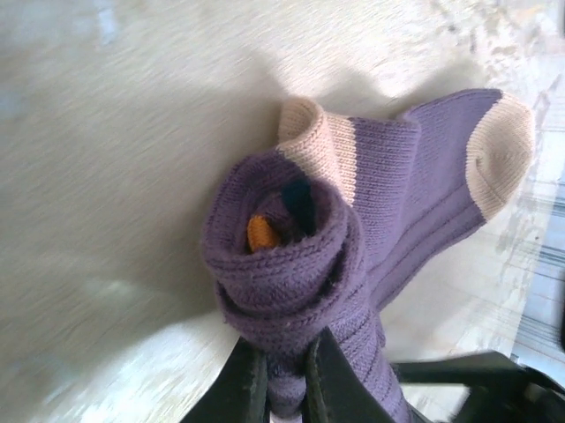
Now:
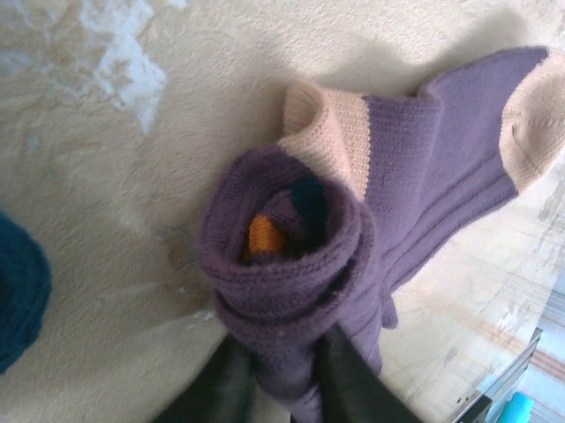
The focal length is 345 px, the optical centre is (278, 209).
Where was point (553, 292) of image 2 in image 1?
[524, 316]
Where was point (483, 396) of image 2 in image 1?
out of view
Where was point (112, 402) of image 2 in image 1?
out of view
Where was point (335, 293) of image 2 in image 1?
on the gripper
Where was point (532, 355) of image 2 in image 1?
hidden
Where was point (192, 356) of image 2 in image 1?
out of view
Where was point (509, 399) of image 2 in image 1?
out of view
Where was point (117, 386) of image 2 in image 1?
out of view
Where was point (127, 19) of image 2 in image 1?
out of view
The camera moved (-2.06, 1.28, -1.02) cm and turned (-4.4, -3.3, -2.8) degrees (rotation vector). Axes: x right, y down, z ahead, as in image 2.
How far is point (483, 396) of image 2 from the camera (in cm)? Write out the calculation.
In image 1: out of view, so can't triangulate
Depth ≈ 42.9 cm
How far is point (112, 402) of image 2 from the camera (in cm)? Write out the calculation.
In image 1: out of view, so can't triangulate
Depth ≈ 9.3 cm
